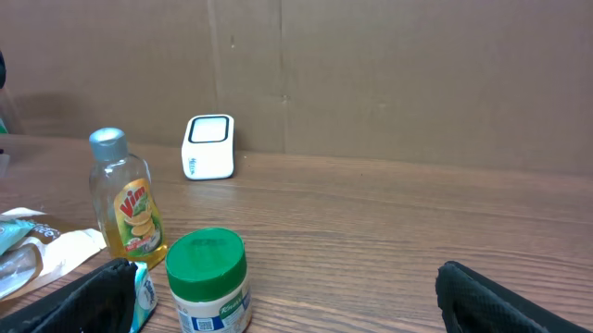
Would nudging the green-lidded jar a little to the left in the camera's view make the gap between the green-lidded jar and the gripper larger or smaller? larger
Splitting the photo down the middle, which half would be wrong to throw away if the green-lidded jar is needed, right or left? left
If the camera swivels sideways, in which direction, right or left, does the green wipes packet @ (146, 300) get centred before it is lost? left
